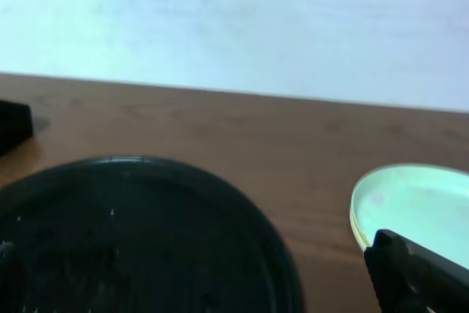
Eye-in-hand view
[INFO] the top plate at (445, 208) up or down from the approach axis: down
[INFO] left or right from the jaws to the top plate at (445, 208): right
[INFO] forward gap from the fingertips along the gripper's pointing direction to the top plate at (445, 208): 22 centimetres
